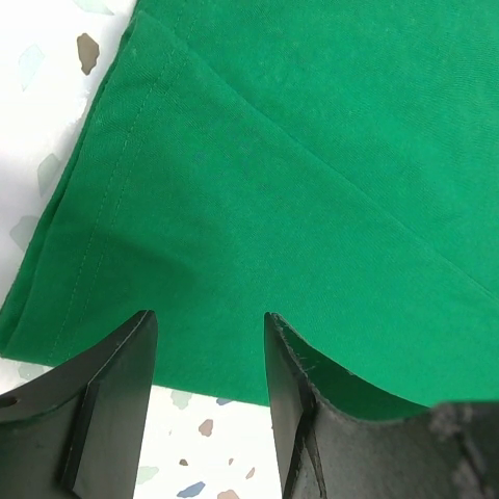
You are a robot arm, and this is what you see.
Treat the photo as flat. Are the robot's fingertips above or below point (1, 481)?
above
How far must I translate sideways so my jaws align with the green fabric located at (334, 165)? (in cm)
right: 5.8
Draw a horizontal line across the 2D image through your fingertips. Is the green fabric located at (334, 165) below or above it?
above
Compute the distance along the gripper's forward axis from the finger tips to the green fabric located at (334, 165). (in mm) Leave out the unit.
80
